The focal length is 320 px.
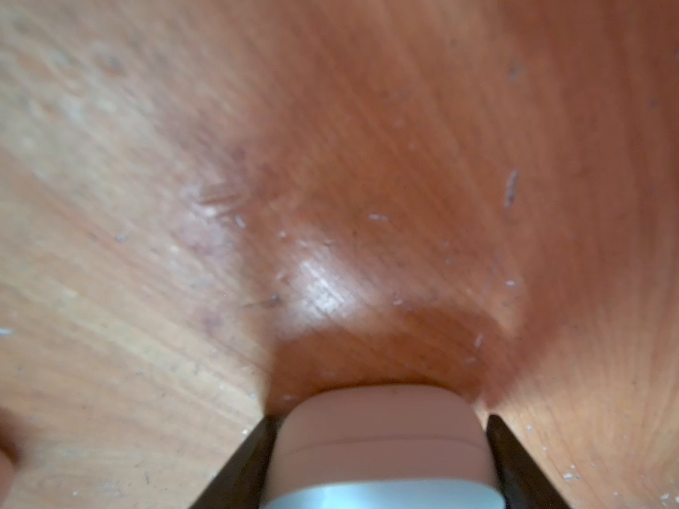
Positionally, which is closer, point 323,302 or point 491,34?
point 491,34

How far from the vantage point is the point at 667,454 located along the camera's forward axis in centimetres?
11.5

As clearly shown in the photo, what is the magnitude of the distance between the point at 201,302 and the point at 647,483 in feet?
0.66

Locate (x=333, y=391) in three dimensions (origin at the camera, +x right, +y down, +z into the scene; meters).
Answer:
(-0.001, 0.034, 0.084)

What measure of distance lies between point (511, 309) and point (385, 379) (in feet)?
0.12

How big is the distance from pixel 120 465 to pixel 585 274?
14.7cm

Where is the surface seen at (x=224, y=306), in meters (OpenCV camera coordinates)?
(-0.025, 0.011, 0.074)

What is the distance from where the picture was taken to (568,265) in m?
0.07

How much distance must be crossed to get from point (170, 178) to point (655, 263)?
10.3cm

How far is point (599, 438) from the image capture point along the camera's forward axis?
10.7 centimetres

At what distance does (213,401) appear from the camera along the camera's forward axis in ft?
0.30

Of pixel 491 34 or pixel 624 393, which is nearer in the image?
pixel 491 34

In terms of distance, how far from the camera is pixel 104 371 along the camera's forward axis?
86 mm

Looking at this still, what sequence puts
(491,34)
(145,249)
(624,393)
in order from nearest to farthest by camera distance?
1. (491,34)
2. (145,249)
3. (624,393)

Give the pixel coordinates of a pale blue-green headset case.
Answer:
[381, 448]

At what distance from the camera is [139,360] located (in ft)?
0.28

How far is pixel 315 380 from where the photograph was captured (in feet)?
0.29

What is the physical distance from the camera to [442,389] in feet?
0.27
